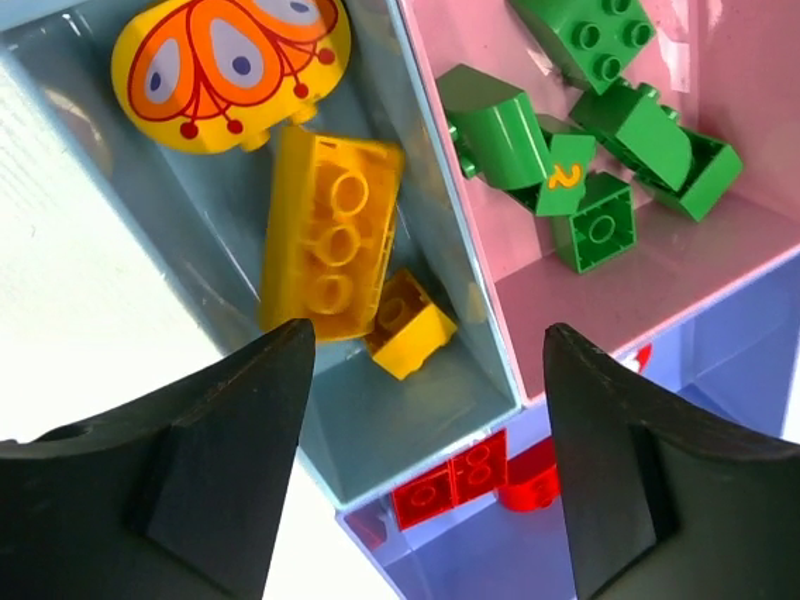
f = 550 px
- Hey, is the green lego at (573, 0) within 200 mm of your fingertips right now?
- yep
- teleop check: sideways distance from claw to the yellow lego at (235, 57)?
- left: 49 mm
